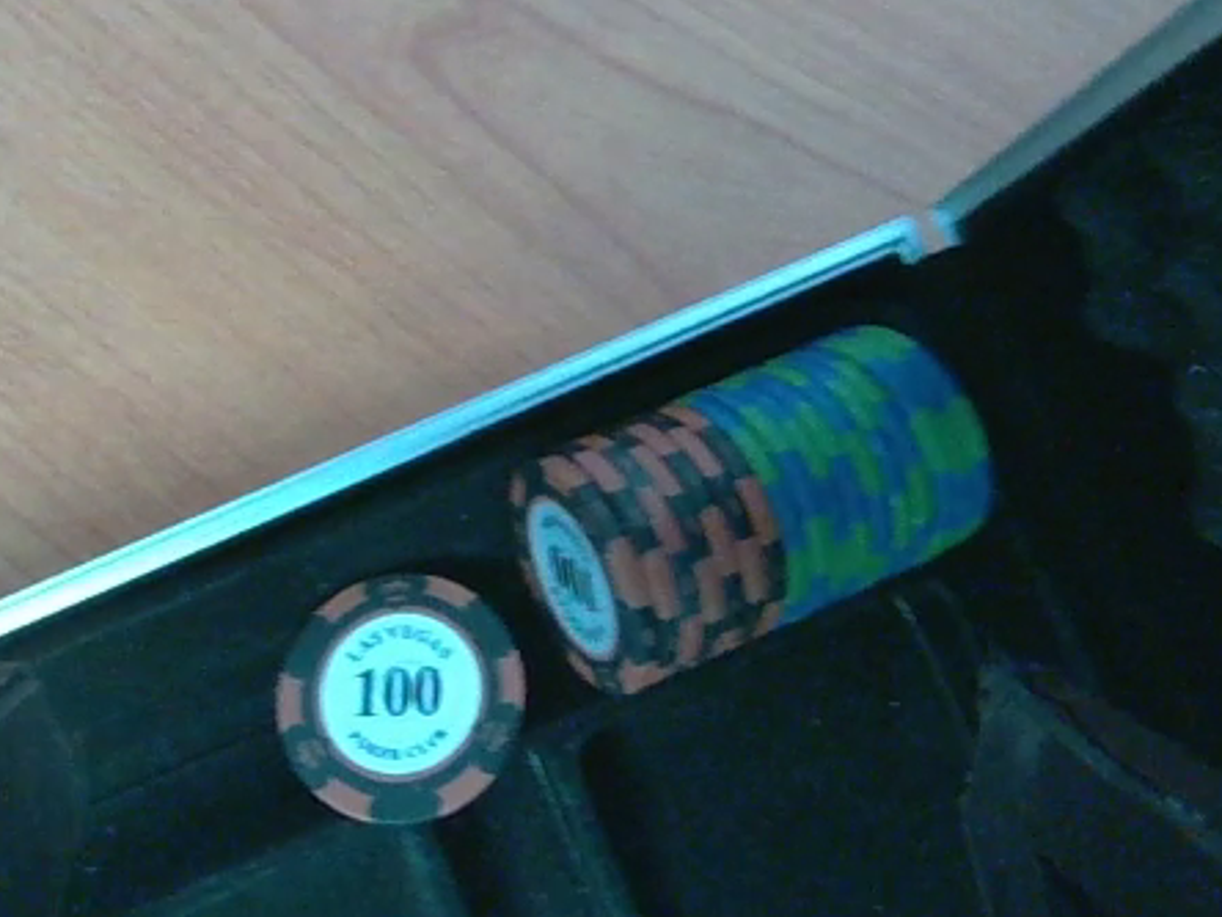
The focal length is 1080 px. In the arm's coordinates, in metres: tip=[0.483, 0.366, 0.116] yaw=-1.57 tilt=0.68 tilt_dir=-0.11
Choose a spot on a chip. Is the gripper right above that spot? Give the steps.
Chip: at (403, 684)
Where the gripper would land: (476, 661)
Error right in the picture ≈ -0.012 m
Error up in the picture ≈ -0.004 m
Picture right, in the arm's axes = (cos(yaw), sin(yaw)) = (cos(-1.57), sin(-1.57)) = (0.001, -1.000)
Picture up, in the arm's axes = (-sin(yaw), cos(yaw)) = (1.000, 0.001)
Move = error right × picture right + error up × picture up = -0.012 × (0.001, -1.000) + (-0.004) × (1.000, 0.001) = (-0.004, 0.012) m
New position = tip + move = (0.483, 0.366) + (-0.004, 0.012) = (0.479, 0.378) m
Length of the move = √((-0.004)² + 0.012²) = 0.013 m
Lined up (within 0.02 m)? 0.013 < 0.02, so yes
